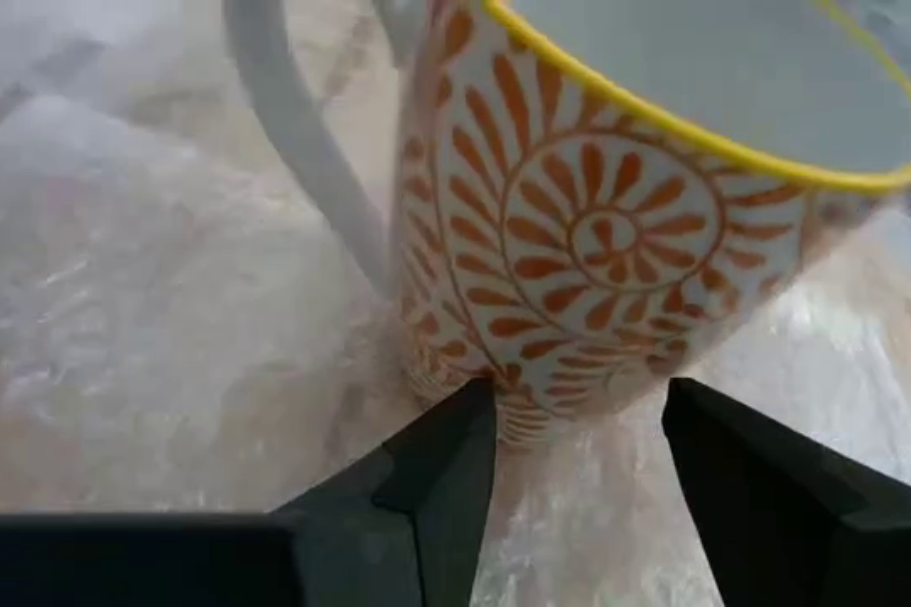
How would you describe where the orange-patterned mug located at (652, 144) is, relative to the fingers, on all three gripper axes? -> 0.3 cm right; 5.2 cm up; 3.2 cm back
